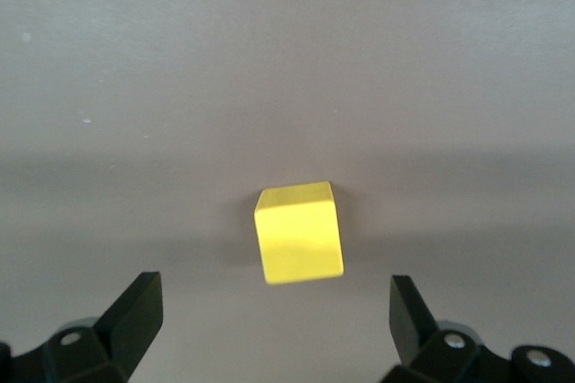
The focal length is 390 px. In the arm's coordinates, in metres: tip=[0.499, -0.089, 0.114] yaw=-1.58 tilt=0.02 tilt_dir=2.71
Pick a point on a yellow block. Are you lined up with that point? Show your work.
Yellow block: pixel (298, 232)
Where the gripper would land: (287, 223)
Offset right in the picture ≈ 0.007 m
Offset up in the picture ≈ -0.006 m
Picture right, in the arm's axes = (cos(yaw), sin(yaw)) = (cos(-1.58), sin(-1.58)) = (-0.009, -1.000)
Picture up, in the arm's axes = (-sin(yaw), cos(yaw)) = (1.000, -0.009)
Move = offset right · picture right + offset up · picture up = 0.007 · (-0.009, -1.000) + (-0.006) · (1.000, -0.009) = (-0.006, -0.007) m
Target = tip + move = (0.499, -0.089) + (-0.006, -0.007) = (0.493, -0.096) m
Length of the move = √((-0.006)² + (-0.007)²) = 0.009 m
Lined up (within 0.02 m)? 0.009 < 0.02, so yes
